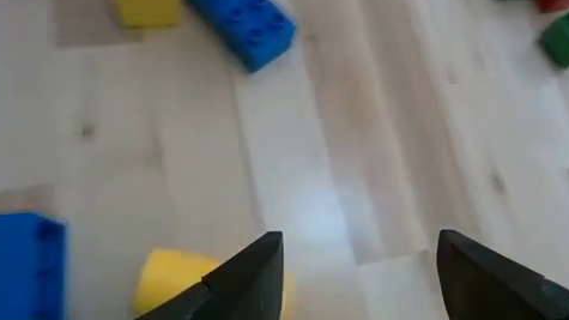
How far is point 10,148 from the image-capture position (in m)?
0.202

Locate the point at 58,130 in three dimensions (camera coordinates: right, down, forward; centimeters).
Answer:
(-11.3, -1.5, 20.7)

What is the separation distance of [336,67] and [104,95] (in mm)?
130

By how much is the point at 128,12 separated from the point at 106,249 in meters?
0.125

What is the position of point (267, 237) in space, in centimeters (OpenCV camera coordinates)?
(-0.4, 2.0, 10.1)

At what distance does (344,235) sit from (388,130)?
0.070 meters

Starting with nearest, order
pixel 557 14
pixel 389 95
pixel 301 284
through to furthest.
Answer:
1. pixel 301 284
2. pixel 389 95
3. pixel 557 14

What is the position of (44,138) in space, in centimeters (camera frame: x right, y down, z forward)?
(-11.9, -1.0, 20.5)

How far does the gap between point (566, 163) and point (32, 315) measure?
29.8 cm

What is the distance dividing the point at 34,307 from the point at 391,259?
0.530 ft

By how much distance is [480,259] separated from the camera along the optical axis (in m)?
0.078

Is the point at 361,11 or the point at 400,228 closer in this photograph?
the point at 400,228

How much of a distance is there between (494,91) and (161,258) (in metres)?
0.225

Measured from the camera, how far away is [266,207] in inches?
8.10

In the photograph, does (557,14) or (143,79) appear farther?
(557,14)

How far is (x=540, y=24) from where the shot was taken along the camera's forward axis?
272 millimetres

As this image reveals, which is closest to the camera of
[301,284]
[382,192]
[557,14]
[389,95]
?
[301,284]

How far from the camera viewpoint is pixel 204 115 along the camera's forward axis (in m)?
0.219

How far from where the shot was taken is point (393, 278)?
0.200 metres

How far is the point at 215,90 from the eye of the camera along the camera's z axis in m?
0.224

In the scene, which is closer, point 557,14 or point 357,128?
point 357,128

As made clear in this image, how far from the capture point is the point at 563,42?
250mm

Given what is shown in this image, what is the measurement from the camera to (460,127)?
23.6 centimetres
